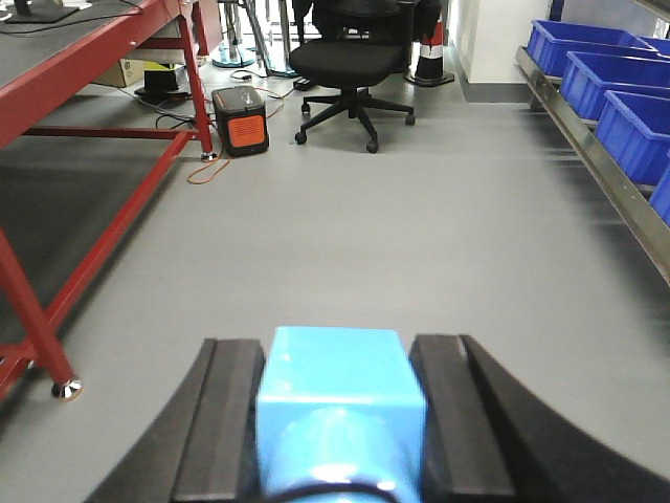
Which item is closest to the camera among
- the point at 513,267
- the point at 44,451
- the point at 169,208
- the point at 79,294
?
the point at 44,451

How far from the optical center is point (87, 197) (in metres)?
2.230

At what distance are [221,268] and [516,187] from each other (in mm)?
1275

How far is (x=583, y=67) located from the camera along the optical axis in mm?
1948

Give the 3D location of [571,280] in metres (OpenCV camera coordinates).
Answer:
(0.792, 0.154, 1.746)

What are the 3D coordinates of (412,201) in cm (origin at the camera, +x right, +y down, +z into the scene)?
(32.7, -13.5, 215.0)

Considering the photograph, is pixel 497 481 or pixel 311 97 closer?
pixel 497 481

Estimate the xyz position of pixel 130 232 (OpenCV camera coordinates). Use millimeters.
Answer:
(-787, -9, 2019)

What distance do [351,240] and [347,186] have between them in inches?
15.36

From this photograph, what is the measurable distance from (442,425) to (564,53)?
2.487m

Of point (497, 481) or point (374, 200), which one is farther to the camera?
point (374, 200)

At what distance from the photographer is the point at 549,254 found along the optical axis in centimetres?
185.8

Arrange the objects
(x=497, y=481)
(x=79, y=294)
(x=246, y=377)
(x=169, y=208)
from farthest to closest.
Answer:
(x=169, y=208), (x=79, y=294), (x=246, y=377), (x=497, y=481)

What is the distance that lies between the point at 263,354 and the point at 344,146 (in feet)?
8.196

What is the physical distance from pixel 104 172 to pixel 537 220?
1.897 metres

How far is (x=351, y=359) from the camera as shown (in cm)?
10.0

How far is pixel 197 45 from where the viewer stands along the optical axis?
234.0 cm

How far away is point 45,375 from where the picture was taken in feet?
4.853

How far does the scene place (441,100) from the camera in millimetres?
2977

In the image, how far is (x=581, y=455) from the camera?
7.3 centimetres

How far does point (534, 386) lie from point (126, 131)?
2049 mm

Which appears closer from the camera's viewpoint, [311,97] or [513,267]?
[513,267]

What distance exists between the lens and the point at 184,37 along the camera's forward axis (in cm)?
214.6
